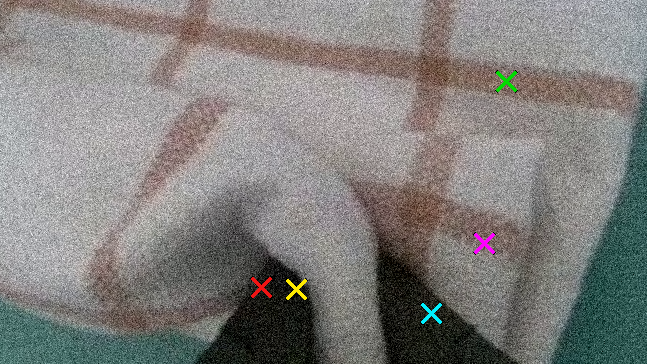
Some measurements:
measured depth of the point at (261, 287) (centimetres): 8.9
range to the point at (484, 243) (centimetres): 10.7
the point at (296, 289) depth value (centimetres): 8.8
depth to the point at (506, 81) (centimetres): 12.5
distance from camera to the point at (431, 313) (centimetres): 8.2
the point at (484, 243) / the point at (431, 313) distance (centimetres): 2.9
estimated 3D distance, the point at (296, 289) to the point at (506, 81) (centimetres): 6.5
